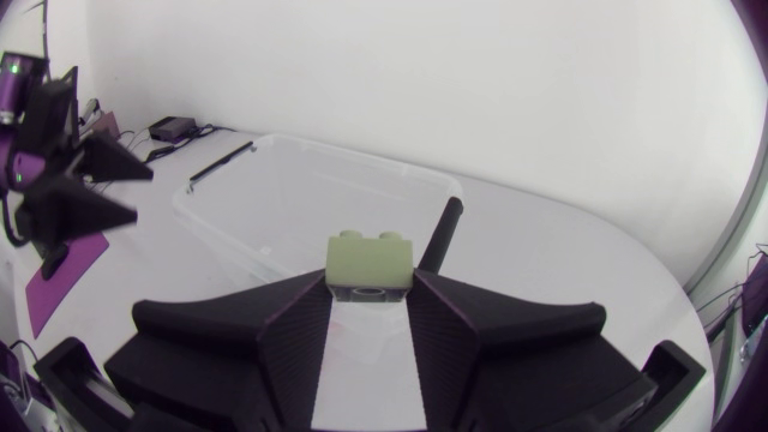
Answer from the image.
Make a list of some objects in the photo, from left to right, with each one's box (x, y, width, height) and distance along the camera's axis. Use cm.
black box: [149, 116, 48, 27]; 76.5 cm
clear plastic tray: [173, 134, 289, 148]; 41.3 cm

